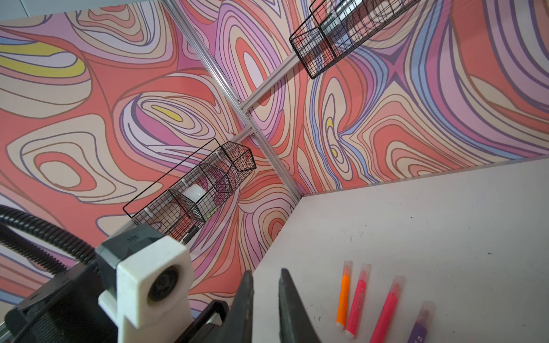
(1) How far is it from the fingertips to the orange pen @ (x=347, y=266) (inches)?
Solution: 17.2 inches.
(2) What's the hand-relative offset to the translucent cap @ (x=426, y=316) (inches)?
Solution: Right 9.9 inches, then down 9.3 inches, then forward 4.5 inches.
